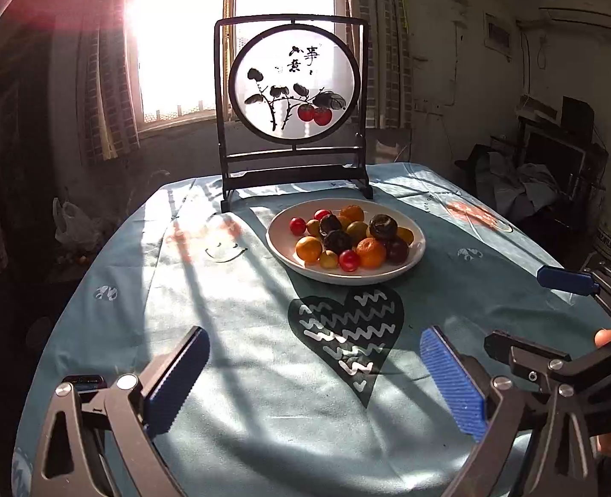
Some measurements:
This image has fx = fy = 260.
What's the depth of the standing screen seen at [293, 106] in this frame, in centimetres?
54.7 cm, roughly.

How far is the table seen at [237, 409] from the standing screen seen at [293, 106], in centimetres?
Estimated: 58.8 cm.

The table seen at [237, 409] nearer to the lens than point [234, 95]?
Yep.

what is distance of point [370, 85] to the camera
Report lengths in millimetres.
897 mm.

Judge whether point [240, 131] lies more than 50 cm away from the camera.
Yep.

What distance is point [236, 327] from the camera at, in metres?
I'd estimate 0.296 m.

